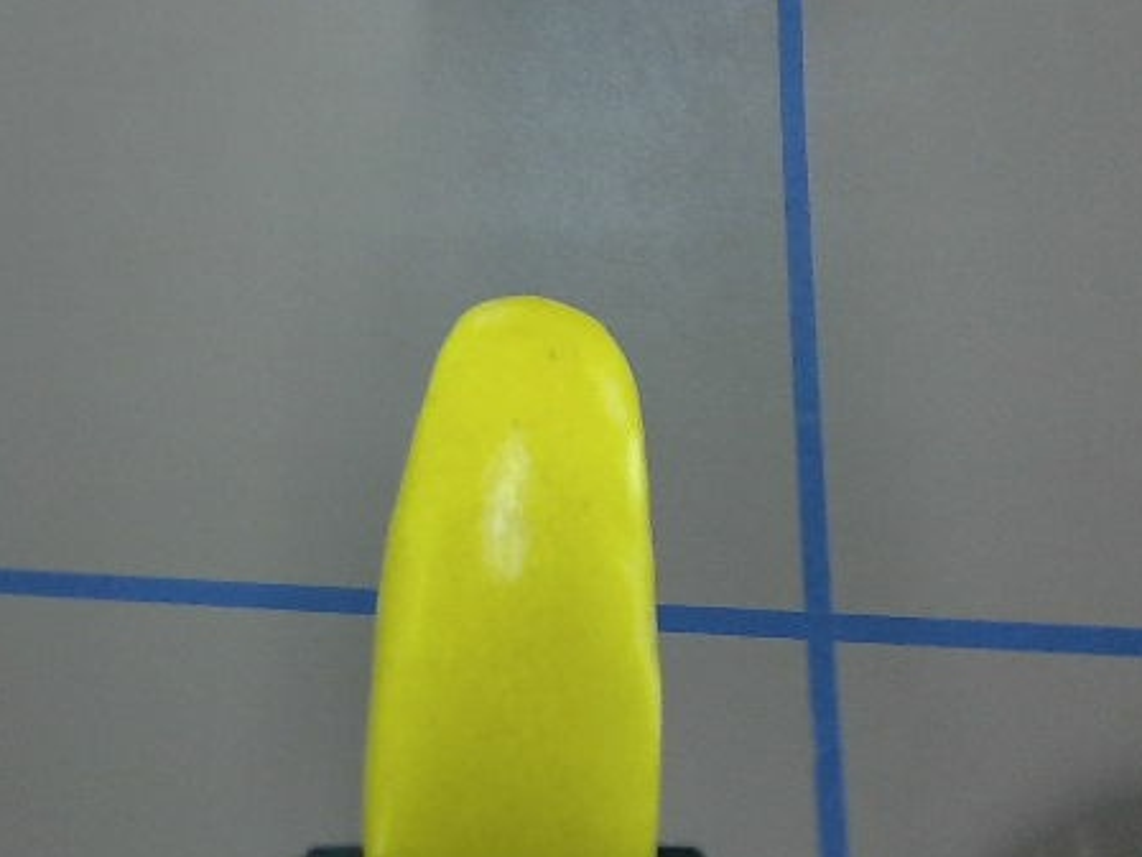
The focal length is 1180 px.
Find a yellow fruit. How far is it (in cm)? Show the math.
Position in the image: (516, 669)
Edges: (381, 593), (653, 593)
Size in pixels = 653 − 381 = 272 px
Actual size ≈ 3.5 cm
Distance from the camera = focal length × actual size ÷ size in pixels = 1180 × 3.5 ÷ 272 = 15.2 cm
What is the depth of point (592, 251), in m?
0.500
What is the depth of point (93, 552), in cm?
49.1
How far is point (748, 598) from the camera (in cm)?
44.7
